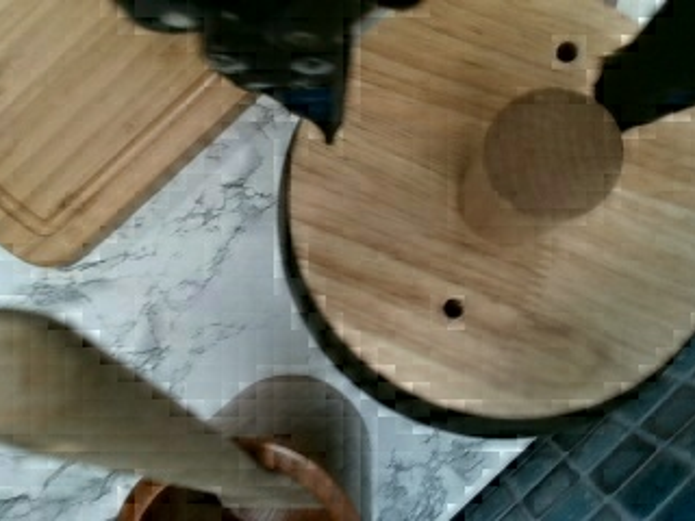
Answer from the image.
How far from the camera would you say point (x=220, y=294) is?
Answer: 377 mm.
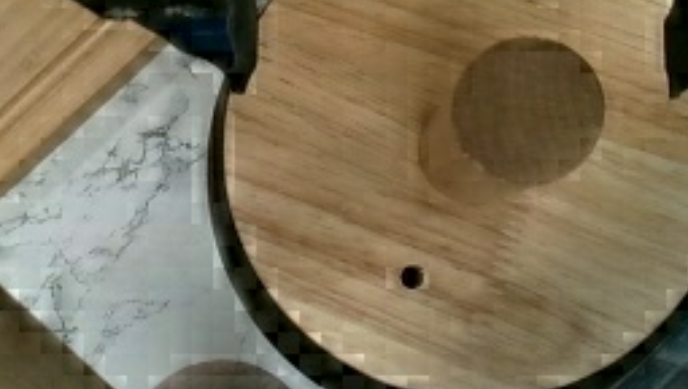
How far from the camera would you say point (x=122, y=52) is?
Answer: 375 mm.
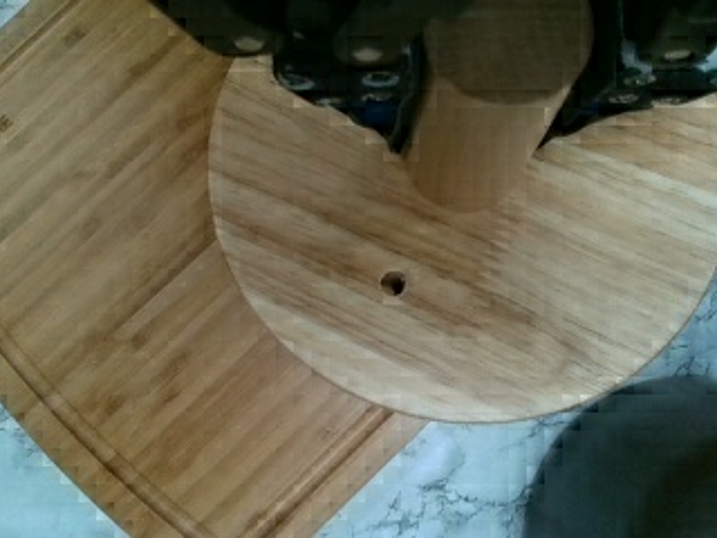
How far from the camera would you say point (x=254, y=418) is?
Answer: 330 mm.
